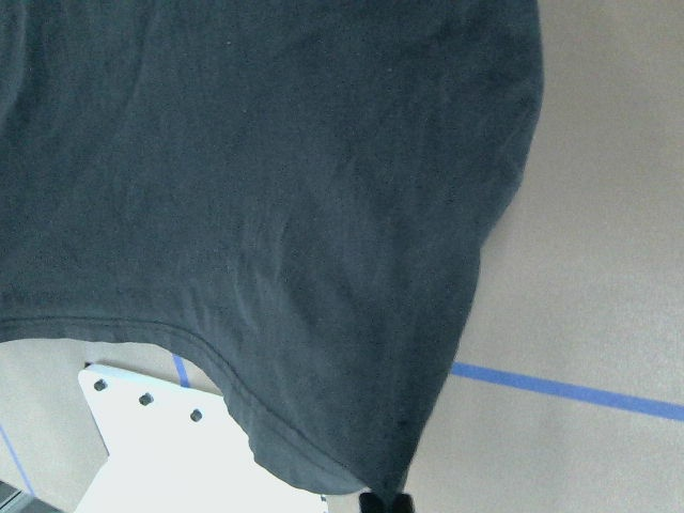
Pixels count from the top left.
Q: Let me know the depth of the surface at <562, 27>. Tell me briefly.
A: I'd say 8.0 in.
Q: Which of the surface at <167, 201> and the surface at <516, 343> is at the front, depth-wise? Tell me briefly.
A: That's the surface at <516, 343>.
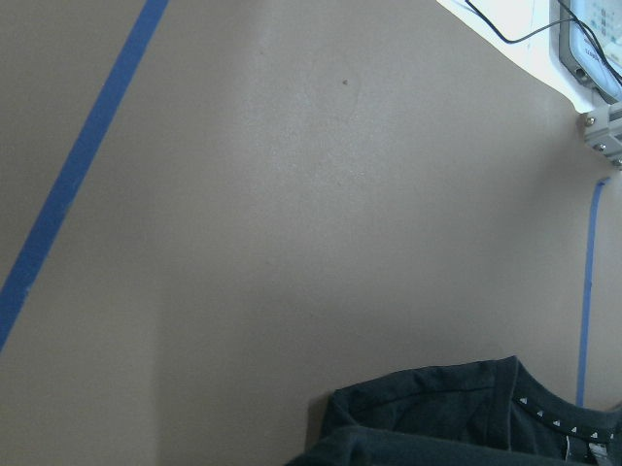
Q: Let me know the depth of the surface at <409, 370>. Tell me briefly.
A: I'd say 11.2 in.
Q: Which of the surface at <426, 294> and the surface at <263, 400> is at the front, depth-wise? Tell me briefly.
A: That's the surface at <263, 400>.
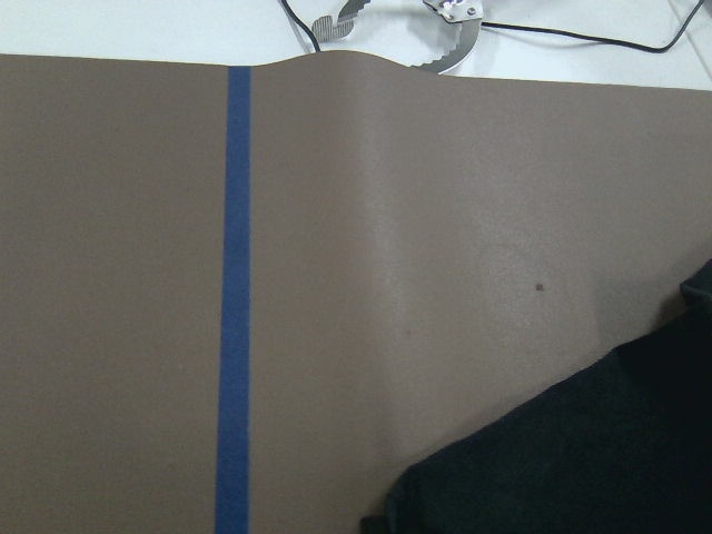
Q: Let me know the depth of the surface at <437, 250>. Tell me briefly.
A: I'd say 8.3 in.
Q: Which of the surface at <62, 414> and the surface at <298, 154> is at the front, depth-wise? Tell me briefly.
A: That's the surface at <62, 414>.
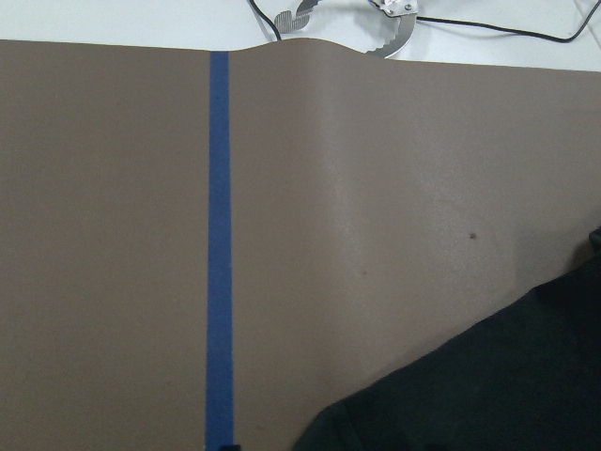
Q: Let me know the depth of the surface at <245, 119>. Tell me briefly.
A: I'd say 8.8 in.
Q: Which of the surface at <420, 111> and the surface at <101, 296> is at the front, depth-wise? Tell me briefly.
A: That's the surface at <101, 296>.
